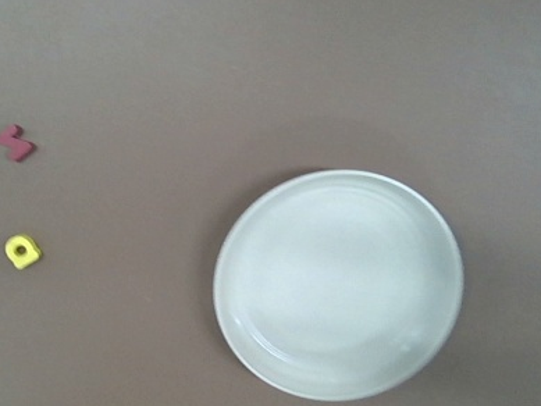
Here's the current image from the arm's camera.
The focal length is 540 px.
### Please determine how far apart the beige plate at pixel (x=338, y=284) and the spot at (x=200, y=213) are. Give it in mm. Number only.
130

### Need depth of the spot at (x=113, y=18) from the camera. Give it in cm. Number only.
41.4

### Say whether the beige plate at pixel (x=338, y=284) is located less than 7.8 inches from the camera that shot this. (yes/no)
no

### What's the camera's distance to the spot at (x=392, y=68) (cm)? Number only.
43.1

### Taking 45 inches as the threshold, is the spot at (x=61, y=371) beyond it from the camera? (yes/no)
no

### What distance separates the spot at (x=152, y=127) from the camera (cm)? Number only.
43.1

